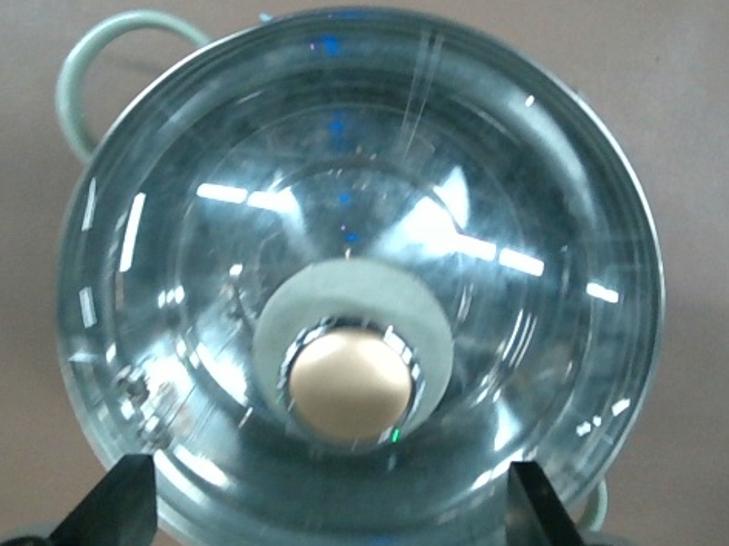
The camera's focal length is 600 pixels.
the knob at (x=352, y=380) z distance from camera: 18 cm
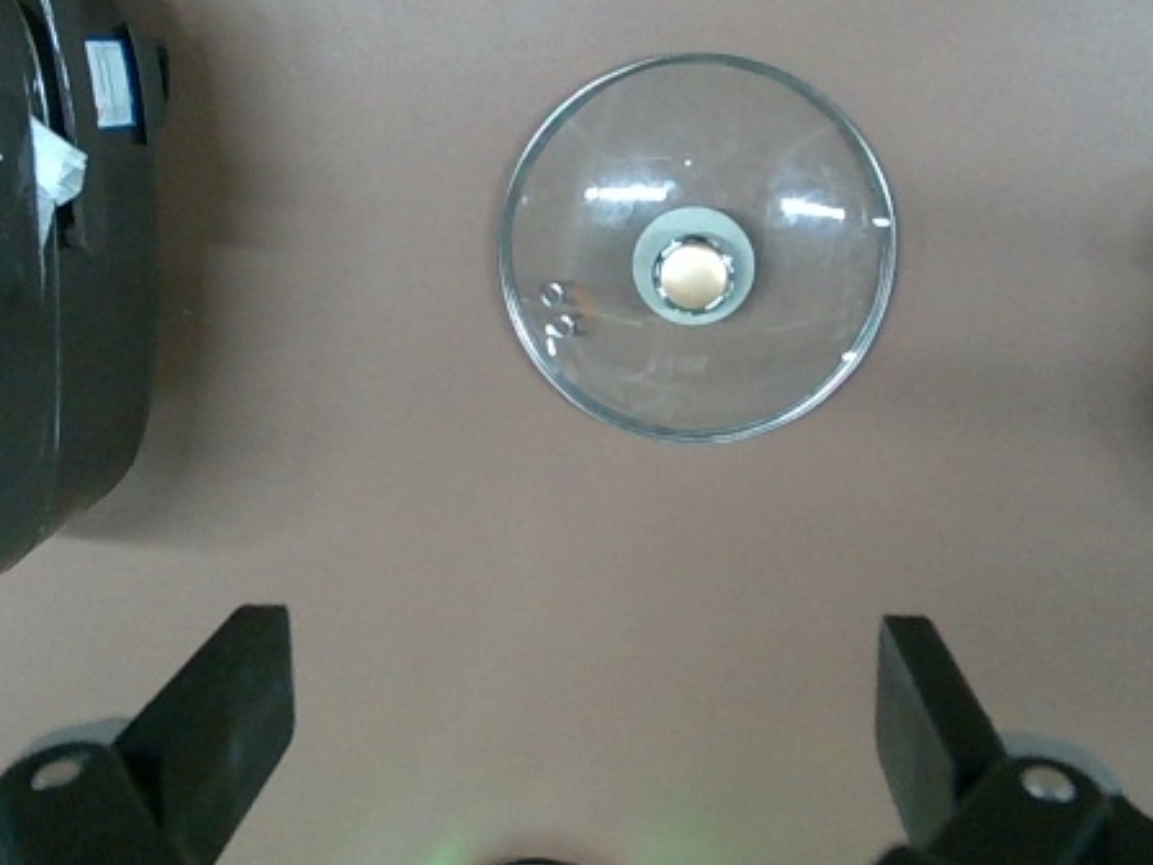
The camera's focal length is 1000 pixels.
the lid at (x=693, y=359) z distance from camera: 63 cm
